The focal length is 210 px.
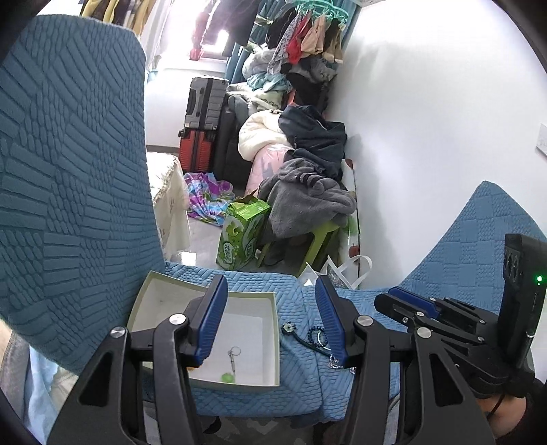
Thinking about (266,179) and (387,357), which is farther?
(266,179)

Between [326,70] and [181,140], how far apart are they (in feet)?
3.898

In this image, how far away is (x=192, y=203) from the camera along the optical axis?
1.297 metres

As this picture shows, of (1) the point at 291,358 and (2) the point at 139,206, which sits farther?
(1) the point at 291,358

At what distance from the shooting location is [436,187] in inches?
22.53

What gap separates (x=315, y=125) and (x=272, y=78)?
1.887 feet

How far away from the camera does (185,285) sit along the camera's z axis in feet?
1.160

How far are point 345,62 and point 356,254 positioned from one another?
1350 millimetres

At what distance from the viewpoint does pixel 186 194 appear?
76.8 centimetres

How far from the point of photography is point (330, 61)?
0.906 m

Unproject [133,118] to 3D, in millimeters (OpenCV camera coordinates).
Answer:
(-209, -161, 238)

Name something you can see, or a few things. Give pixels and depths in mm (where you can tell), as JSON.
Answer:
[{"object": "white open box", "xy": [269, 346]}, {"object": "green-tipped keychain", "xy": [228, 378], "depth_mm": 309}, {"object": "green carton", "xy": [241, 236], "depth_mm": 877}, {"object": "dark flower hair stick", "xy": [296, 335], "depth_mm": 418}]

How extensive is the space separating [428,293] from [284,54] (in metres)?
1.256

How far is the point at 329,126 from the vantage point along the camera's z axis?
1.065m

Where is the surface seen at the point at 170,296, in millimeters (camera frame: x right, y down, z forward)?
(-209, 147, 384)

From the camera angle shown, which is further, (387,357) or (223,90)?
(223,90)

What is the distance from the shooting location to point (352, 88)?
1.072 m

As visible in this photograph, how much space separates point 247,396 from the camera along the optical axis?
29.3 cm
